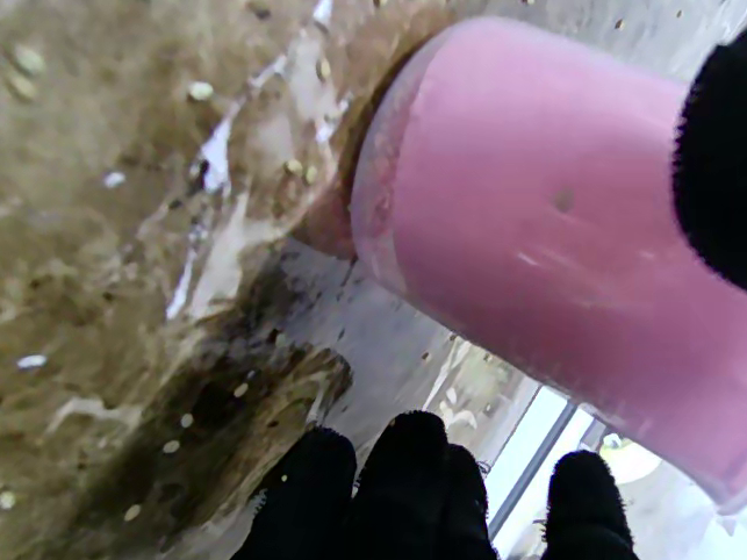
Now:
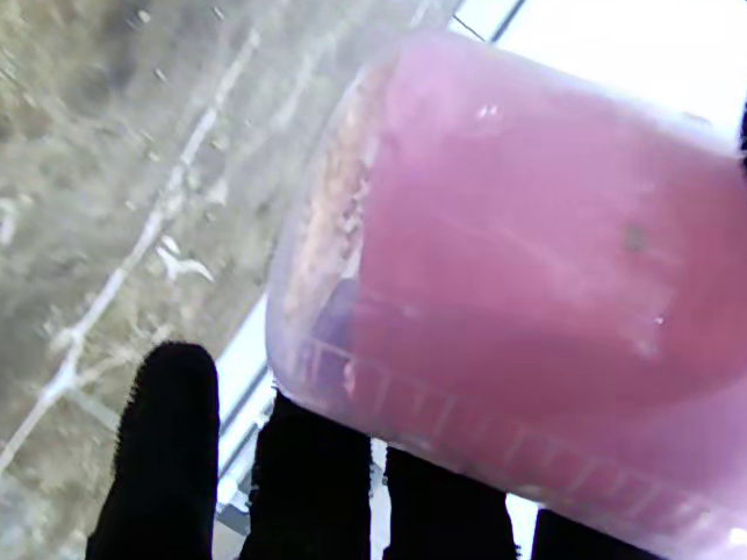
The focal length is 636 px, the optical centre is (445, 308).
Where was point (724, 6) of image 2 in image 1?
out of view
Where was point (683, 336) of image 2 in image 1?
moved
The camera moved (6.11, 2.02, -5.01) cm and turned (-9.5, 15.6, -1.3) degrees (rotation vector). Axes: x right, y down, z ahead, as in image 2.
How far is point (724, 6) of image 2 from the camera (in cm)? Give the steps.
Match in image 1: out of view, so can't triangulate
Depth ≈ 61.6 cm
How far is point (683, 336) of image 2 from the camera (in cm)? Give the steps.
Match in image 1: it moved, so can't triangulate
Depth ≈ 7.3 cm
